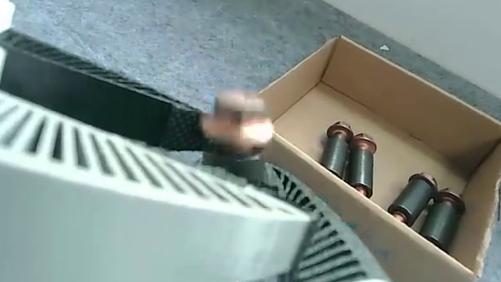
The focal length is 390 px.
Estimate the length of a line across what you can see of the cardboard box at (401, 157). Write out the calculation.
Real size ≈ 17.2 cm
Edges: (305, 60), (488, 245)
Size in the image = √((488 - 305)² + (245 - 60)²) = 260 px
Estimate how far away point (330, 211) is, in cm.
9.9
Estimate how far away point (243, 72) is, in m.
0.360
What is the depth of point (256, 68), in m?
0.369
